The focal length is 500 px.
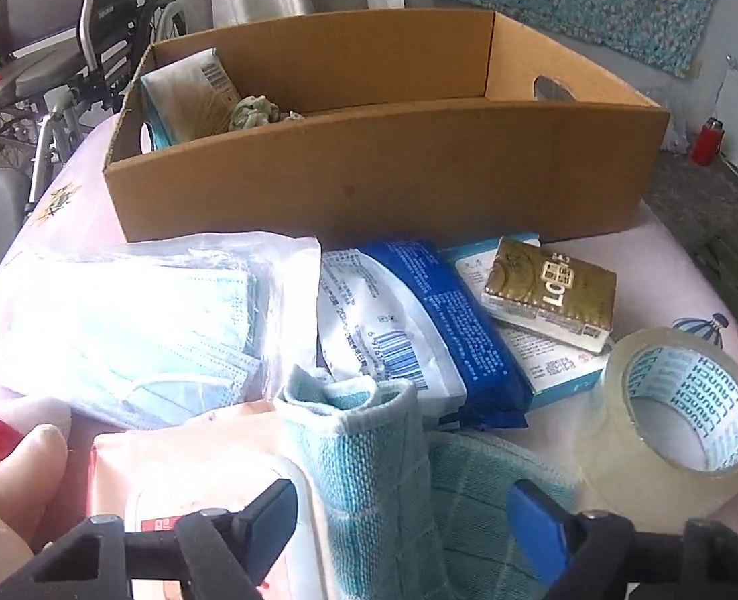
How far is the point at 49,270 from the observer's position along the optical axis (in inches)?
9.95

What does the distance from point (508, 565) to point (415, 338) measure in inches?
4.35

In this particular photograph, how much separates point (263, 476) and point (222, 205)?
14.8 centimetres

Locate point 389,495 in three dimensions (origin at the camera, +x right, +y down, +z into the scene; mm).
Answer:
(5, 54, 131)

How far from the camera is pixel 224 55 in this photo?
17.68 inches

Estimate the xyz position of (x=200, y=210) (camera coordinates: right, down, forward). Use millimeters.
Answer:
(-89, -49, 253)

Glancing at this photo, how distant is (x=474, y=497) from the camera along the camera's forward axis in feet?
0.66

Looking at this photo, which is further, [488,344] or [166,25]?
[166,25]

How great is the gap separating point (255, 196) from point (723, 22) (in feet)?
6.73

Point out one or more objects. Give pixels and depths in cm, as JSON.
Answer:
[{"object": "open cardboard box", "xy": [399, 177], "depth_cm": 28.3}, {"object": "leaning packet", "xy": [192, 96], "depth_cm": 37.3}, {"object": "teal checked cloth", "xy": [373, 505], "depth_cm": 12.6}, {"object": "greenish scrunchie", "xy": [262, 111], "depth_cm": 42.3}]

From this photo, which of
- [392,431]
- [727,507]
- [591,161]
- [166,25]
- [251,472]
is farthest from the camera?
[166,25]

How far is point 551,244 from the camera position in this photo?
0.37 metres

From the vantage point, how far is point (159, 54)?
42.3cm

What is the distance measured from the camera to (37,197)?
63.3cm

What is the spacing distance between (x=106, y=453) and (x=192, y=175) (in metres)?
0.14

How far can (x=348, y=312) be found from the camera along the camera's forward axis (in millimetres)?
239

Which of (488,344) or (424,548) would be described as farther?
(488,344)

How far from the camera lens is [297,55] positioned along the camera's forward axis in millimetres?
478
